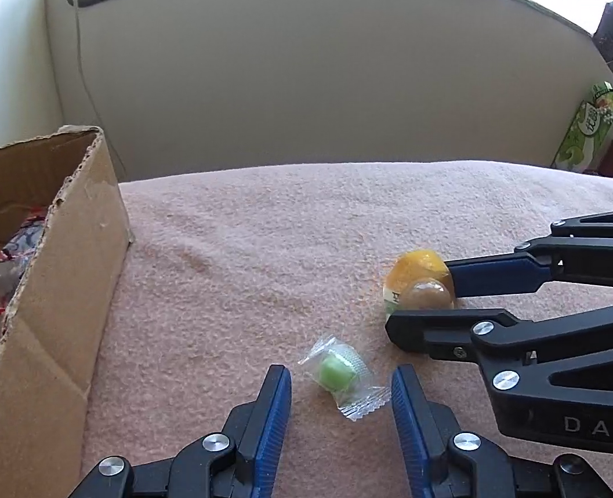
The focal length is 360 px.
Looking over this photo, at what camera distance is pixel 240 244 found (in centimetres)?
17.9

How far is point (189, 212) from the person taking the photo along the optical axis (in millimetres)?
195

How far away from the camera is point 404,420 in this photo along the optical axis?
89 millimetres

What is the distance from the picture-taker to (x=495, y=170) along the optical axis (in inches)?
10.07

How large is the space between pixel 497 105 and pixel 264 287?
757mm

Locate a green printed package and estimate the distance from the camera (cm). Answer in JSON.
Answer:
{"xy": [590, 129], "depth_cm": 66.7}

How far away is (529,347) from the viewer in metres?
0.082

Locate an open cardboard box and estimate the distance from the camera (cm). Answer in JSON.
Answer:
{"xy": [58, 269], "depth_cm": 9.8}

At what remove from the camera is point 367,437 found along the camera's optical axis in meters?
0.115

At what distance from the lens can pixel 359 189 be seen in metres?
0.220

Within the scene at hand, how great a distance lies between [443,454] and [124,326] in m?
0.134

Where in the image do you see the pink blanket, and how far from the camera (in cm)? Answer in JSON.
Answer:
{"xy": [290, 257], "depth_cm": 17.5}

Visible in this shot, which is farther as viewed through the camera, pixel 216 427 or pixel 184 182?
pixel 184 182

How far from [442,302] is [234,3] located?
1.830ft

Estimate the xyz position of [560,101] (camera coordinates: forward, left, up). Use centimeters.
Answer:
(67.3, -61.8, 39.2)

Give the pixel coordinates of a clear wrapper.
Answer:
(341, 373)

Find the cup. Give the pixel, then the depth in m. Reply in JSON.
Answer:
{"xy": [421, 283], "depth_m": 0.140}

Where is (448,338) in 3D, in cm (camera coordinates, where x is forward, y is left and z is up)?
(11.2, -4.8, -3.0)

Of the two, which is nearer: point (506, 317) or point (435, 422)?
point (435, 422)

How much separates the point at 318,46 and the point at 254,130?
0.190 metres

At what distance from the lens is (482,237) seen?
19.8cm

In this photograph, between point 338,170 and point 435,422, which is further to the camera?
point 338,170
